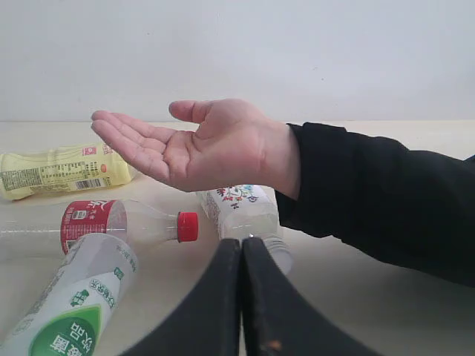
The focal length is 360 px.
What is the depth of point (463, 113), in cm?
66.4
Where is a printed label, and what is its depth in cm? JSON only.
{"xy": [84, 216], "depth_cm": 35.0}
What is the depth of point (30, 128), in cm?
69.3
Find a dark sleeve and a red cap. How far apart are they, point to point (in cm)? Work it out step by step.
Dark sleeve: at (398, 203), depth ≈ 24.4 cm
Red cap: at (187, 219), depth ≈ 36.1 cm
Offset across the image ≈ 15.8 cm
Depth offset = 36.1 - 24.4 = 11.7 cm
Total distance = √(offset across the image² + depth offset²) = √(15.8² + 11.7²) = 19.7 cm
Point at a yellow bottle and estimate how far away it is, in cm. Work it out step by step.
Position in the image: (71, 168)
Edge pixels: (64, 146), (69, 191)
Size in the image = √((69 - 64)² + (191 - 146)²) = 45 px
Physical size ≈ 6.0 cm
Distance from the camera = focal length · physical size / size in the image = 360 · 6.0 / 45 = 48.0 cm
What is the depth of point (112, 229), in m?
0.339
